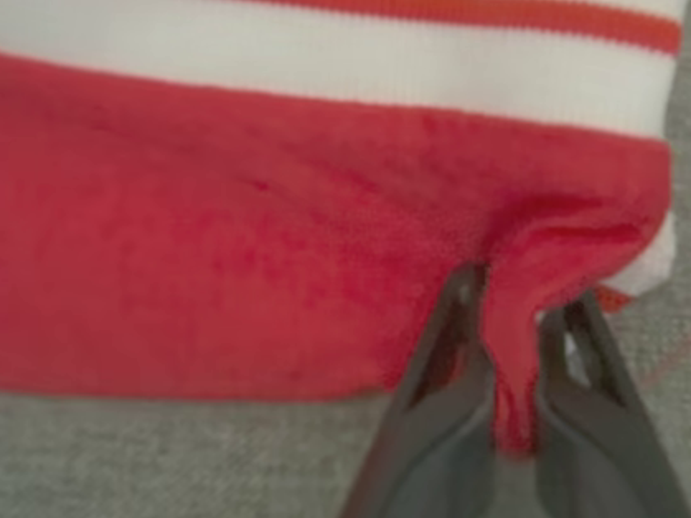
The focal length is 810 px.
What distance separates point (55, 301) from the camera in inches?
4.04

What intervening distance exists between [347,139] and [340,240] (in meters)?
0.013

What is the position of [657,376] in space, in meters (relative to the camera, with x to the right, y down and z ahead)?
(0.038, 0.015, 0.097)

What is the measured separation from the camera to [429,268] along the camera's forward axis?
95mm

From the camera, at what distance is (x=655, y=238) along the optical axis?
8.9 centimetres

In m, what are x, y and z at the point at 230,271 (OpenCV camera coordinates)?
(-0.013, 0.001, 0.100)

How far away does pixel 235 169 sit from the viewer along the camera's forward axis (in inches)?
3.89

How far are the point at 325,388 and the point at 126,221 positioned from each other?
31 millimetres

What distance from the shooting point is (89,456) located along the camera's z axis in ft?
0.344

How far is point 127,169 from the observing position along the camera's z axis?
102mm

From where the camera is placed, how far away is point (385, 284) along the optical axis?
97mm

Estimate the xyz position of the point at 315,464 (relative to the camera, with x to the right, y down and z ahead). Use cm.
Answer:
(-0.3, 2.5, 10.1)

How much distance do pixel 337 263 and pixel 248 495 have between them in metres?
0.030

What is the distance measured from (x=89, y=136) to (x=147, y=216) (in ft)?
0.039

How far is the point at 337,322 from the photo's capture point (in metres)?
0.098

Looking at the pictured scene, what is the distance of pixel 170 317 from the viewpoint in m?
0.101

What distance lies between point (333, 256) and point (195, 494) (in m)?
0.033
